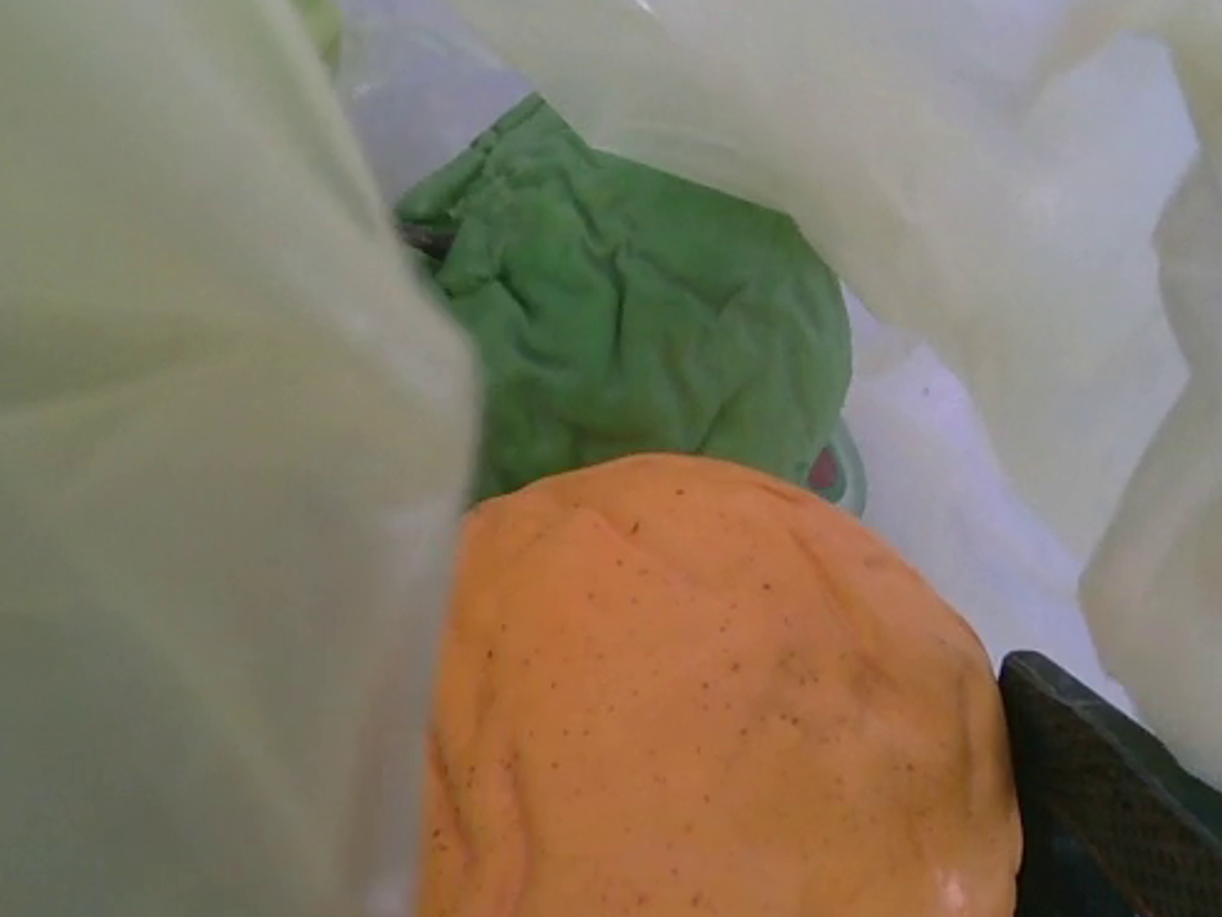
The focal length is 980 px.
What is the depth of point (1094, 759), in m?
0.07
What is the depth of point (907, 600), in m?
0.09
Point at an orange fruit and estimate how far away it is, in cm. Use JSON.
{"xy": [711, 729], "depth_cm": 8.1}
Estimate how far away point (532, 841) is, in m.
0.08
